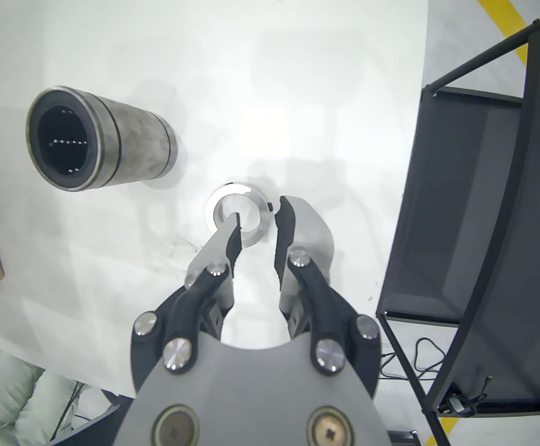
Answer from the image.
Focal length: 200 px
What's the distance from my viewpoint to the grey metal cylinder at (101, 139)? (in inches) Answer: roughly 3.6 inches
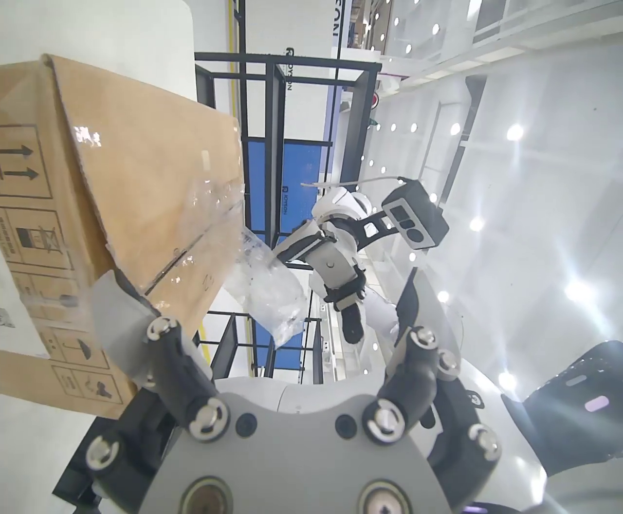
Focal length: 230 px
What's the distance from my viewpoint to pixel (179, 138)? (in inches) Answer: roughly 7.2 inches
